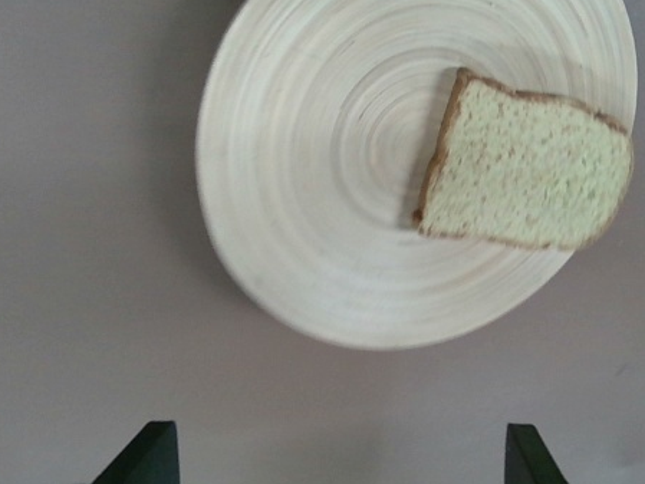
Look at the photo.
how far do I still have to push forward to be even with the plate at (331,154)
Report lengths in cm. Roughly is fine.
22 centimeters
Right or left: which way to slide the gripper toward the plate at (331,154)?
left
